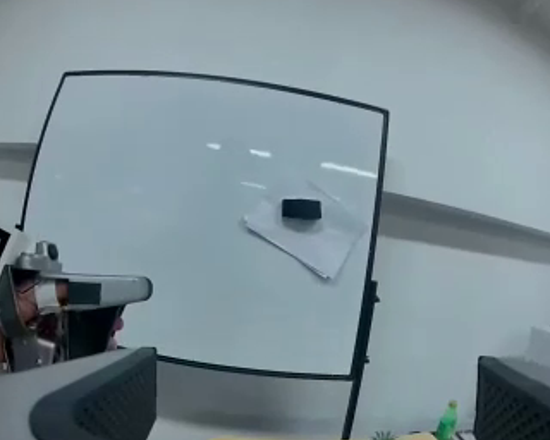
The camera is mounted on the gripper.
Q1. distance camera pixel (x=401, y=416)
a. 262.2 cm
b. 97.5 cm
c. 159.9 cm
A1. b

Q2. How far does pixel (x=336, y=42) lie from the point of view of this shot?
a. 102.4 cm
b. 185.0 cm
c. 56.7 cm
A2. a

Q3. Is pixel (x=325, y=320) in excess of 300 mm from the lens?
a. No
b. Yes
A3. b

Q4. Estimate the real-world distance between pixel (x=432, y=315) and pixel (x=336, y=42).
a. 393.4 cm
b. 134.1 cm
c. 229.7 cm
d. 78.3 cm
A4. b

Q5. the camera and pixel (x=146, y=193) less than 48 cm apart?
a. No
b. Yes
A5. a

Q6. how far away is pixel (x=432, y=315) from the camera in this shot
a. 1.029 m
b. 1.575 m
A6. a

